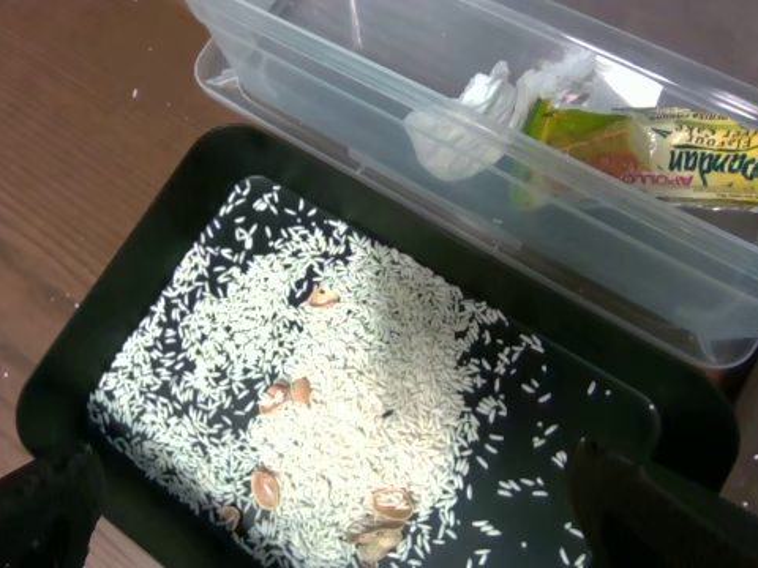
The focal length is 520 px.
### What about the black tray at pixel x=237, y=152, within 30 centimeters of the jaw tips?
yes

